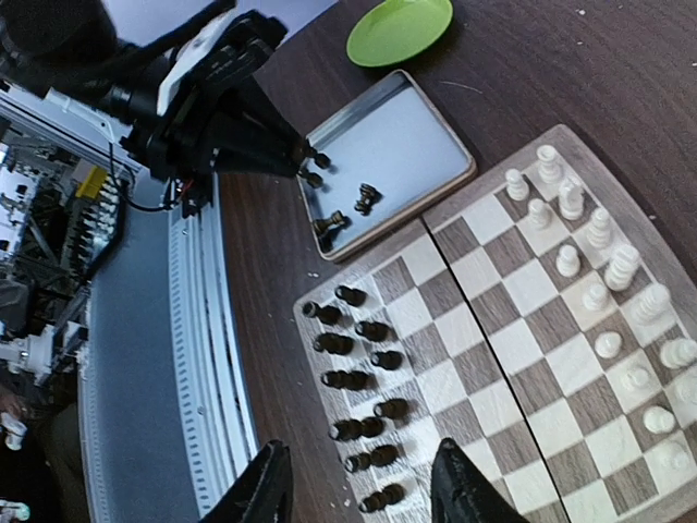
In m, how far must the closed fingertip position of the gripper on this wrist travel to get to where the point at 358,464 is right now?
0.14

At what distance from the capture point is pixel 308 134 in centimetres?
45.1

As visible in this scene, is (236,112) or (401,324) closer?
(236,112)

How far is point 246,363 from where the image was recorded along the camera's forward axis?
385 mm

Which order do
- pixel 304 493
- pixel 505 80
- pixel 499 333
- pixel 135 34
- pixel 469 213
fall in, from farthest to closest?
1. pixel 135 34
2. pixel 505 80
3. pixel 304 493
4. pixel 469 213
5. pixel 499 333

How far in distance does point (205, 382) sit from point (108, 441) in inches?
13.33

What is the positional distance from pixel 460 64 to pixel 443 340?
0.29 meters

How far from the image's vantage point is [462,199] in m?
0.28

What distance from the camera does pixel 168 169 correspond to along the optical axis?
0.733 ft

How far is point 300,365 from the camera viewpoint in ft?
1.13

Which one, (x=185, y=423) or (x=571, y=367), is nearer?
(x=571, y=367)

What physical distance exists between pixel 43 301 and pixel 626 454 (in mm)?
3250

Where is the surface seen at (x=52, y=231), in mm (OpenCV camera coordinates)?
(-2685, -242, 2534)

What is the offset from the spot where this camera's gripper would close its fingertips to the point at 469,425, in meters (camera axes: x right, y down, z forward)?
(0.076, 0.058, 0.132)

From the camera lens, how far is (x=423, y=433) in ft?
0.79

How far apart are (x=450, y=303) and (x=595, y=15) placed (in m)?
0.35

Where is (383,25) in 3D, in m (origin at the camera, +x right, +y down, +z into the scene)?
(0.041, -0.320, 0.439)

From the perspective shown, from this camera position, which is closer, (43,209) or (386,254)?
(386,254)

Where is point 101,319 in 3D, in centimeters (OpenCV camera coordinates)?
(-52.9, 12.8, 64.6)

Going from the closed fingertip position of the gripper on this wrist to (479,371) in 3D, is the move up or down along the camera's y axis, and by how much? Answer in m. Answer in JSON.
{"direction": "down", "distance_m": 0.021}

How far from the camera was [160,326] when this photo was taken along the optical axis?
1.643 feet

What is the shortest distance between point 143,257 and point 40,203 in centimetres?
306.7

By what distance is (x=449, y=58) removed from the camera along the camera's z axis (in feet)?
1.21

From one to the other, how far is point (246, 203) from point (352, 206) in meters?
0.17

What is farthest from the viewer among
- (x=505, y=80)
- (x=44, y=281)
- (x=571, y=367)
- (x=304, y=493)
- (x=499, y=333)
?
(x=44, y=281)

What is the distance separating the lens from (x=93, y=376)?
1.993 ft

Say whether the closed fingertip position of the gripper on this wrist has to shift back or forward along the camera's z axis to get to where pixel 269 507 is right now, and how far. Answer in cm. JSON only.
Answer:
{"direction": "back", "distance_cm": 2.2}
